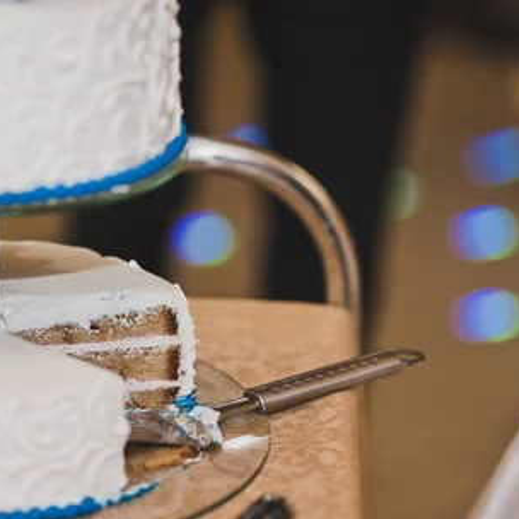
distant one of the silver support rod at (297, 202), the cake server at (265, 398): The silver support rod.
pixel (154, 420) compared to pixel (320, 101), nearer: Pixel (154, 420).
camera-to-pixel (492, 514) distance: 4.7 ft.
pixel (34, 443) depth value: 4.9 ft.
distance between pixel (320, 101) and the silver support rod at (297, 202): 1.9 ft.
